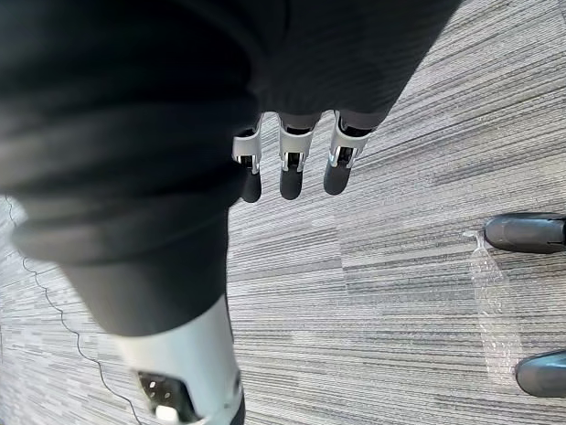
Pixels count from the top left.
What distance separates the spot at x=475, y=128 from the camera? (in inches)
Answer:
Roughly 21.2 in
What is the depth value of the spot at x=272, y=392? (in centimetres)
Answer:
Roughly 75.0 cm
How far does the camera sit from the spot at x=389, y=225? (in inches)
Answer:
Roughly 24.3 in
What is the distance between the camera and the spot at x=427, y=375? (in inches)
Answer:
Roughly 22.2 in
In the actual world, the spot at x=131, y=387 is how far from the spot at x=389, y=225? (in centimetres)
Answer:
Roughly 132.4 cm
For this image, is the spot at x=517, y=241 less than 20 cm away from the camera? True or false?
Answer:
False
